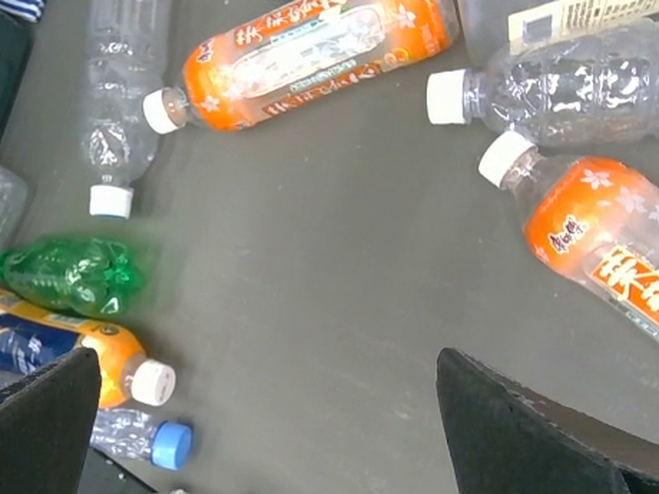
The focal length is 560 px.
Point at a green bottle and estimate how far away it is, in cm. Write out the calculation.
Pixel: (86, 275)
Edge pixels: (61, 310), (74, 236)
Span in the image = √((74 − 61)² + (310 − 236)²) = 75 px
Real span ≈ 5.7 cm
Depth = focal length × real span ÷ span in the image = 560 × 5.7 ÷ 75 = 42.6 cm
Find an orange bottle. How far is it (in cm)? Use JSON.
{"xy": [602, 225], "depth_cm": 27.4}
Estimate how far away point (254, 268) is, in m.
0.416
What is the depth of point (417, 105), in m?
0.375
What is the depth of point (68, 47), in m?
0.509
